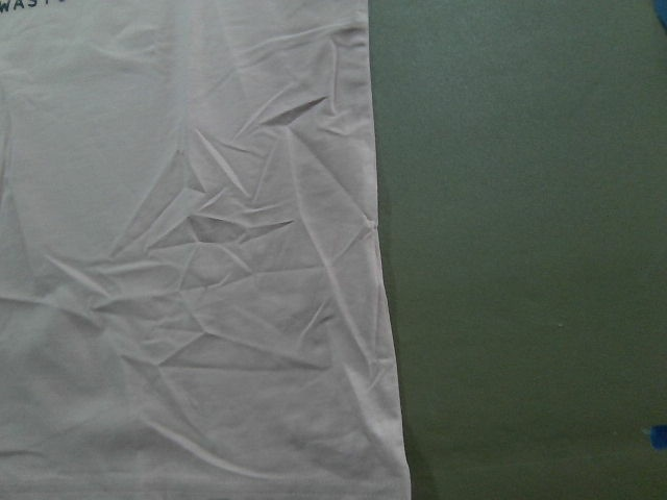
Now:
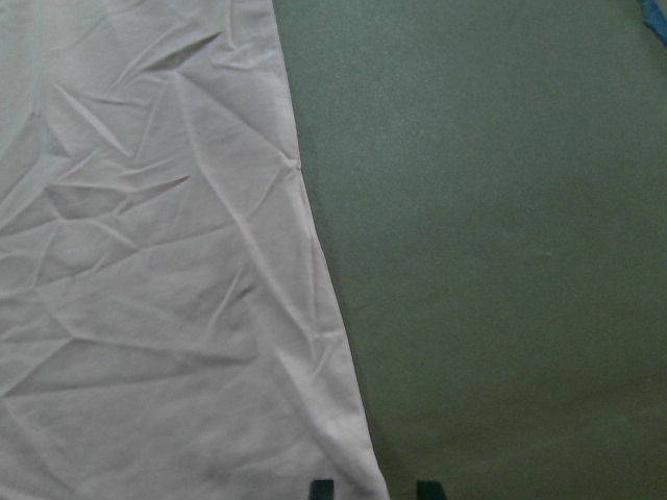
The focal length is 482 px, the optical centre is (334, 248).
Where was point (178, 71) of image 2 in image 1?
[289, 128]
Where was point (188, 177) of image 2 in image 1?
[291, 222]
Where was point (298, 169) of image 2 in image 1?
[375, 228]
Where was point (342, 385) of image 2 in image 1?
[388, 398]
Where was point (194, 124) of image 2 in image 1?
[299, 177]
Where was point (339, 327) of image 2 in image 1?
[391, 356]
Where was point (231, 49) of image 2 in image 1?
[333, 114]
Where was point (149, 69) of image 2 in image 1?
[267, 123]
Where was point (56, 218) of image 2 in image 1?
[195, 240]
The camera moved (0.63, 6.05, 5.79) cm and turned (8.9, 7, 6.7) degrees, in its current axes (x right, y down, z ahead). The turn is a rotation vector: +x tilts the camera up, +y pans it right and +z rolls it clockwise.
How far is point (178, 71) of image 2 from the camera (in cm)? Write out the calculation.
Match in image 1: (289, 128)
Lens distortion: small
Without the rotation = (289, 128) rotated by (-8.9, -7, -6.7) degrees = (221, 213)
Parallax in y = 213 − 71 = 142 px
Pixels from centre = 213 − 248 = -35 px
Depth = (focal length × move down − pixels from centre × move ahead) / parallax = (482 × 6.05 − (-35) × 5.79) / 142 = (2916.1 − (-202.65)) / 142 = 3118.75 / 142 = 22.0 cm
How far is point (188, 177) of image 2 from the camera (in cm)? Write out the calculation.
Match in image 1: (291, 222)
Lens distortion: small
Without the rotation = (291, 222) rotated by (-8.9, -7, -6.7) degrees = (232, 306)
Parallax in y = 306 − 177 = 129 px
Pixels from centre = 306 − 248 = 58 px
Depth = (focal length × move down − pixels from centre × move ahead) / parallax = (482 × 6.05 − 58 × 5.79) / 129 = (2916.1 − 335.82) / 129 = 2580.28 / 129 = 20.0 cm
